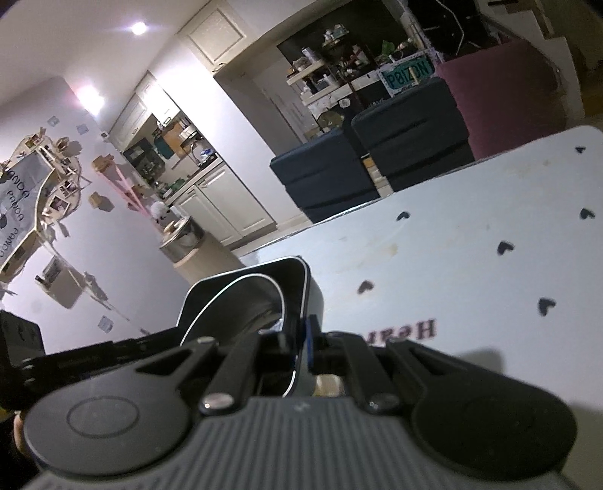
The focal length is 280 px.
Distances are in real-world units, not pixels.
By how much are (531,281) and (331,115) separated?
1.929m

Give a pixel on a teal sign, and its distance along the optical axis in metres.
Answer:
(406,74), 1.419 metres

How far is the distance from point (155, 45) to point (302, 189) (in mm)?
1980

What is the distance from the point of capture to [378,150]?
2.803ft

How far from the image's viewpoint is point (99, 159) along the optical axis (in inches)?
38.63

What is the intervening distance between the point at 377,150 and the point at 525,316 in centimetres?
73.7

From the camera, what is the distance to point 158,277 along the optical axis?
1141 millimetres

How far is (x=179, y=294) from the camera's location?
121.3 centimetres

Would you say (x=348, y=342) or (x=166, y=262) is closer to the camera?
(x=348, y=342)

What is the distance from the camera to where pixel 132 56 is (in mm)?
1499

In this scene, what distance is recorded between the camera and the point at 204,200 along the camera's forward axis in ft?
8.804

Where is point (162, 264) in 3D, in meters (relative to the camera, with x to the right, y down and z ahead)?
(-0.656, 0.019, 1.175)

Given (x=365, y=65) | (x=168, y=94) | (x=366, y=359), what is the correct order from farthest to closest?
(x=168, y=94) > (x=365, y=65) > (x=366, y=359)

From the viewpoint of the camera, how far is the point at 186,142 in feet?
7.684

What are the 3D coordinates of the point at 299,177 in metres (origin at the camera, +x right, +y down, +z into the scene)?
(-0.017, -0.308, 1.006)

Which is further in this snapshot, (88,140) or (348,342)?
(88,140)

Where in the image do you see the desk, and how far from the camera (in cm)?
(452, 264), 39.0 cm

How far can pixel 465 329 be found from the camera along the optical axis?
309 mm

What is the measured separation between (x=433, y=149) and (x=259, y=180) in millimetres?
1731
